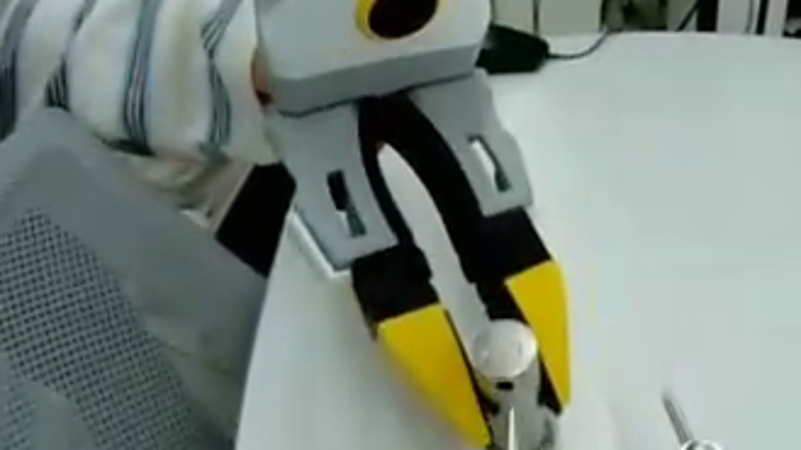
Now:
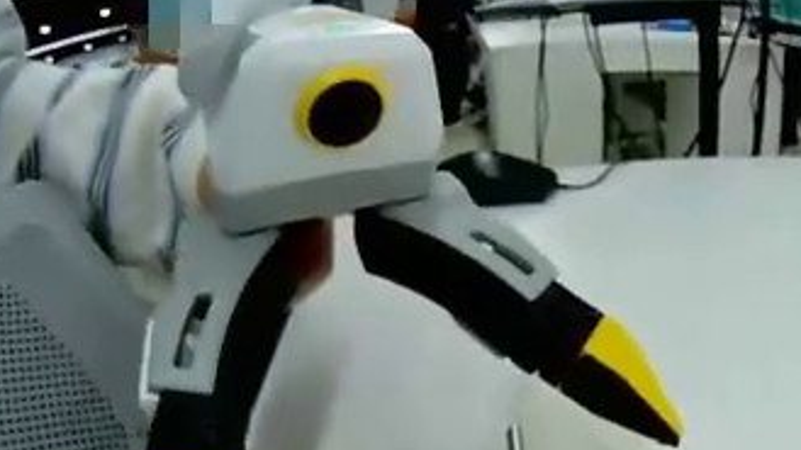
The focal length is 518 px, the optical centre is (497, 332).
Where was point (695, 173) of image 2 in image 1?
[693, 50]
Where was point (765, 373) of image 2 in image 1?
[734, 249]
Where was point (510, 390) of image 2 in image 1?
hidden
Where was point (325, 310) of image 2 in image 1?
hidden
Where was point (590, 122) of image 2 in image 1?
out of view
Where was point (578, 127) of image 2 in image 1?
out of view
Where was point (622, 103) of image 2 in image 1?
out of view
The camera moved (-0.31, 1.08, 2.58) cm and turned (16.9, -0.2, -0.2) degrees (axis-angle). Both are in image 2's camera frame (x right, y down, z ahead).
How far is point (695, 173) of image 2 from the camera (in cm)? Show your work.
Same point in image 1: (693, 50)
Lens distortion: too large to triangulate
Depth by eye ≈ 42.7 cm
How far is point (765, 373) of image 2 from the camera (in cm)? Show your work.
Same point in image 1: (734, 249)
Lens distortion: too large to triangulate
Depth by eye ≈ 21.7 cm
